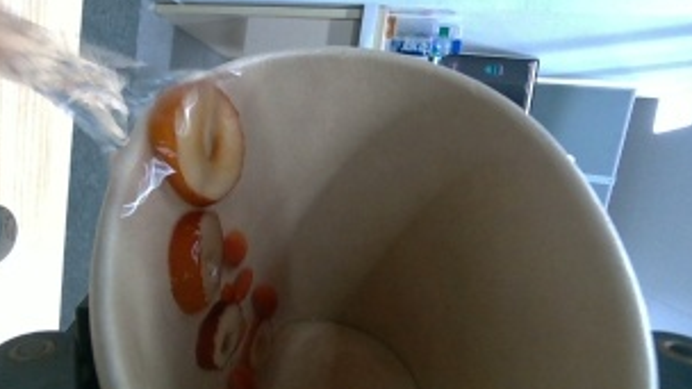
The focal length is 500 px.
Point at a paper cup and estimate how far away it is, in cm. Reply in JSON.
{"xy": [483, 269], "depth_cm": 9.4}
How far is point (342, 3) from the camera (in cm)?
138.5
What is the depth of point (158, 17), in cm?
159.2
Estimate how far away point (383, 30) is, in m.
1.385
